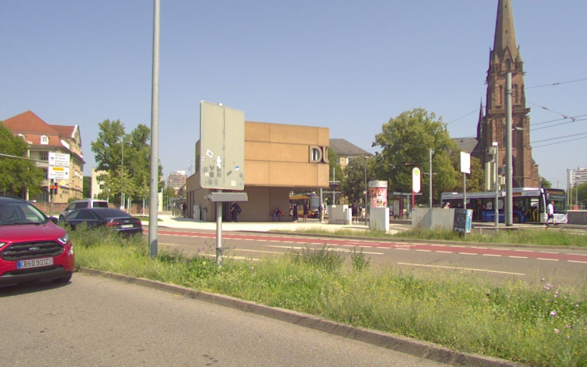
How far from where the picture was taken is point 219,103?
27.5 feet

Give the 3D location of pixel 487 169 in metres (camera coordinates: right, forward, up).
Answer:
(9.90, 21.73, 0.71)

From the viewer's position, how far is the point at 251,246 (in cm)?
1586

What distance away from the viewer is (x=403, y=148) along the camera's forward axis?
80032 millimetres

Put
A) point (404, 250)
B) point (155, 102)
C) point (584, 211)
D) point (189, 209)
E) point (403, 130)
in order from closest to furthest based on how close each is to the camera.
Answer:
point (155, 102) → point (404, 250) → point (584, 211) → point (189, 209) → point (403, 130)

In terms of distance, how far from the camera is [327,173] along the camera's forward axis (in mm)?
34005

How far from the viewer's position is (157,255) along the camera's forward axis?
9.94m

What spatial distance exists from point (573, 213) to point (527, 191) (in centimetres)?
1074

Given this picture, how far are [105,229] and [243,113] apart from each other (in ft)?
22.2

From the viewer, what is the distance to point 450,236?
1657 centimetres

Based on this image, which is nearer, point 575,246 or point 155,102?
point 155,102

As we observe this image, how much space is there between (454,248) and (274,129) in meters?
20.7

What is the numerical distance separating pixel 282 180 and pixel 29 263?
2601cm

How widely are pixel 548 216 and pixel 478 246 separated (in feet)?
70.5

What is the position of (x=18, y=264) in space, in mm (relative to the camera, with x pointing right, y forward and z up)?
(-4462, 6800, -1268)

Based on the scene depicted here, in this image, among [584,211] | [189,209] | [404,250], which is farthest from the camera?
[189,209]

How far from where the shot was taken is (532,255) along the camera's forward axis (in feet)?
39.8

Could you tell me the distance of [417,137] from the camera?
78208 mm

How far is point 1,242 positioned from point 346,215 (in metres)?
25.0

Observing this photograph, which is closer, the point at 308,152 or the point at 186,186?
the point at 308,152

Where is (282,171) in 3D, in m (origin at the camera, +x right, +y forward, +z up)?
(-0.86, 32.76, 0.94)

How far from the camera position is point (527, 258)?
11.8m

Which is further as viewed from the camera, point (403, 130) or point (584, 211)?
point (403, 130)
